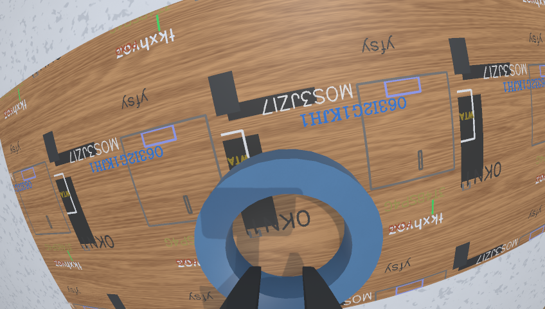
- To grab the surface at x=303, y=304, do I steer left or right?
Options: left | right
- right
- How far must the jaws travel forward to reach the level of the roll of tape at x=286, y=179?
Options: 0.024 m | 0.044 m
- 0.024 m
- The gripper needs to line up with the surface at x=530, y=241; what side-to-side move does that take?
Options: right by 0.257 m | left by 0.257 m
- right by 0.257 m
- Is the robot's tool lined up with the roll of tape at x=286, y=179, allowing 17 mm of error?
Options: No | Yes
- No
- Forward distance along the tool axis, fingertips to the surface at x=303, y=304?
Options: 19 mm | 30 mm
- 19 mm
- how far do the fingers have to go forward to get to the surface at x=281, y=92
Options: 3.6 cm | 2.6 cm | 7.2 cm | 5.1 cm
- 5.1 cm
